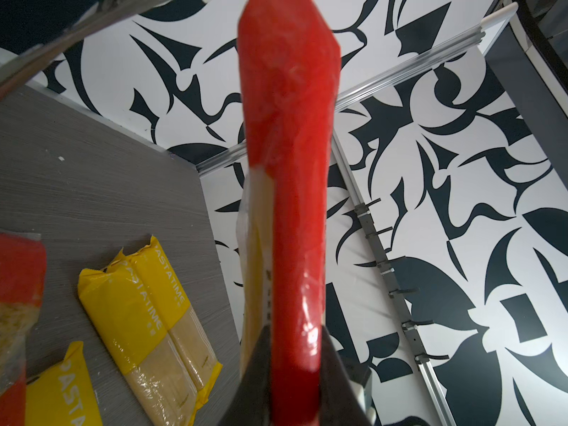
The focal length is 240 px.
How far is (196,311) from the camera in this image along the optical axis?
1.846 ft

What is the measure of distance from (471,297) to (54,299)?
0.830 metres

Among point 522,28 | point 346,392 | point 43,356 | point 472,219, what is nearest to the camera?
point 346,392

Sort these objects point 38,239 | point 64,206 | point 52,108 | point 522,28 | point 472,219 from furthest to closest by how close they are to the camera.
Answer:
point 522,28, point 472,219, point 52,108, point 64,206, point 38,239

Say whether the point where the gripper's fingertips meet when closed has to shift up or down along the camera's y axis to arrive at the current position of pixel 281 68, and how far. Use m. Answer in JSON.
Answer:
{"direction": "up", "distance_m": 0.085}

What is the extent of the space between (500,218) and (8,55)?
3.367 feet

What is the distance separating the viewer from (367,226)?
68.2cm

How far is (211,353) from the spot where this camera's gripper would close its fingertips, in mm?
516

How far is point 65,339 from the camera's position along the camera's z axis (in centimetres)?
31.7

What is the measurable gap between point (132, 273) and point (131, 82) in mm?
352

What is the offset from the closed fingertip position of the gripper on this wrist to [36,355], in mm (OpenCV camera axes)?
(-288, 106, 191)

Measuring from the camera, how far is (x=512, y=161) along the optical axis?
1.981 feet

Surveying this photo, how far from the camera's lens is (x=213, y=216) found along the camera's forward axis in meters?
0.833

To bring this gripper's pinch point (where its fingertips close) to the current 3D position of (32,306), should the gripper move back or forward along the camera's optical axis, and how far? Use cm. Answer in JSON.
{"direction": "forward", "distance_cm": 17.3}

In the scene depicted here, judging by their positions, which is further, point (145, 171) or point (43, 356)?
point (145, 171)

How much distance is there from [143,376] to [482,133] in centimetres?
91.1

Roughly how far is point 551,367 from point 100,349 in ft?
2.986

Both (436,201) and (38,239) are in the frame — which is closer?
(38,239)

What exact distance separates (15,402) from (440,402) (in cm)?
77.5

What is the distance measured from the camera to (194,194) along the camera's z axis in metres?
0.739

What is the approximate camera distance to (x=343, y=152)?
719 millimetres

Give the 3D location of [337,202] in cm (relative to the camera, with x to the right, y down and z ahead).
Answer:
(16.5, -3.1, 73.0)

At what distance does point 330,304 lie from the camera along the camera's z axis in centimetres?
70.2

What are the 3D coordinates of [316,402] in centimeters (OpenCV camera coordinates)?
(0.9, 4.7, 6.5)

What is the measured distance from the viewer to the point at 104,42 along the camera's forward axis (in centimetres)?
39.8

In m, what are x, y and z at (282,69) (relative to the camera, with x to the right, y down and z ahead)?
(0.000, -0.038, 0.066)

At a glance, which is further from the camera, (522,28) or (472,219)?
(522,28)
